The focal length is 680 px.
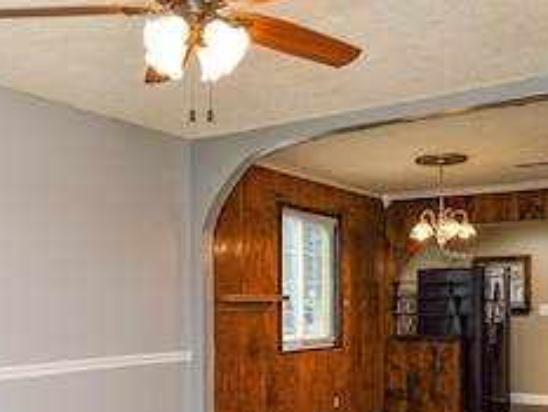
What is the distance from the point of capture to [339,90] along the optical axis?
12.7 ft

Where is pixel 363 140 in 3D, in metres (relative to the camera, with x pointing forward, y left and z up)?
(5.24, -0.67, 0.46)

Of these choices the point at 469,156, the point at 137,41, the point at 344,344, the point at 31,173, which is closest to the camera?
the point at 137,41

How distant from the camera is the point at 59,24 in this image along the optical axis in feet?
9.74

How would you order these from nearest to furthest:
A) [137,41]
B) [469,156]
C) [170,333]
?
[137,41] → [170,333] → [469,156]

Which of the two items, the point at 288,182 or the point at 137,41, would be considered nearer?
the point at 137,41

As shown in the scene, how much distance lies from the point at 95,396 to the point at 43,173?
137 centimetres

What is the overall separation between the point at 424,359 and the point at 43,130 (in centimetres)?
487

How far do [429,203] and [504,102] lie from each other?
383cm

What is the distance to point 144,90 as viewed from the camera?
385cm

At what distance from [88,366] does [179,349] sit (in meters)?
0.83

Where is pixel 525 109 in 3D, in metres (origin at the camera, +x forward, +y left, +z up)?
(4.41, -1.58, 0.58)

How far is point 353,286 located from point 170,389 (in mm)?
2884

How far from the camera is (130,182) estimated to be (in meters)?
4.52

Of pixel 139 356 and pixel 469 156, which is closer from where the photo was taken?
pixel 139 356

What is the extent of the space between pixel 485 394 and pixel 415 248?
1774 millimetres

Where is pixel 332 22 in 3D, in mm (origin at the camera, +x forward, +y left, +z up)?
(2957, -242, 734)

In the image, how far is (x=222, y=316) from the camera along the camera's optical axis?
519 cm

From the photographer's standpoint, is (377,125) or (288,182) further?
(288,182)

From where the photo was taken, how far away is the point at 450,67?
11.5 ft

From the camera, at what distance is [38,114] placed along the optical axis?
398 centimetres

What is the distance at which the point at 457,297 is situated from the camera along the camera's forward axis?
7.28 meters

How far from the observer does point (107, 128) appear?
439cm
